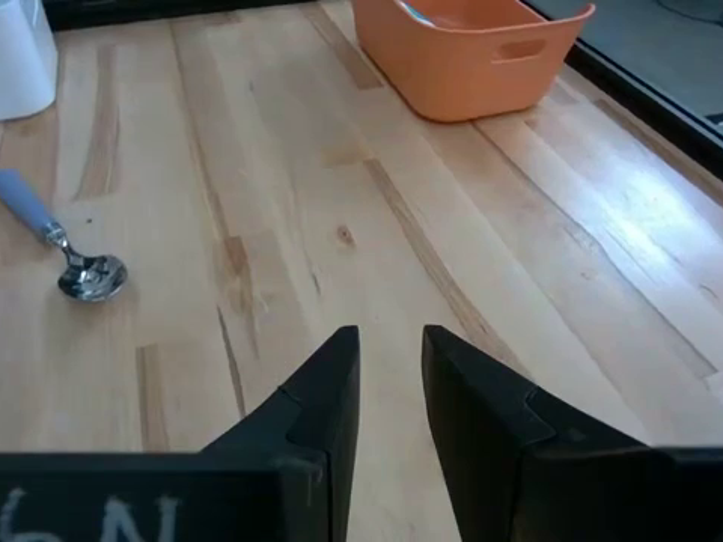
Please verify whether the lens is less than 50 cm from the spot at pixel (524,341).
Yes.

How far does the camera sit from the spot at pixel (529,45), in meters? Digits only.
0.349

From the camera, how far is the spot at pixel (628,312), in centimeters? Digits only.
27.2

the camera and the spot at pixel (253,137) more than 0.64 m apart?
No.

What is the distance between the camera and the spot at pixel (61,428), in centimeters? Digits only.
21.8

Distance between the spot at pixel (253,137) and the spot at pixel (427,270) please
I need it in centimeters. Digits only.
17.7

